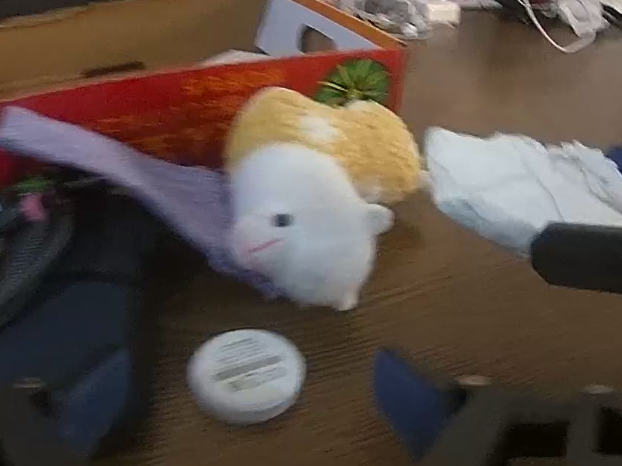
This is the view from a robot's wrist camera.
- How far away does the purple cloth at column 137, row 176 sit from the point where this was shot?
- About 23 cm.
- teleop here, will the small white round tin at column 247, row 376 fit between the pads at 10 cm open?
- Yes.
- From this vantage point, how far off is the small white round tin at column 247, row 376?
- About 20 cm.
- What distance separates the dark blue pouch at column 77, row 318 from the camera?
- About 20 cm.
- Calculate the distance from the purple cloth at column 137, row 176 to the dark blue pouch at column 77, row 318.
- About 6 cm.
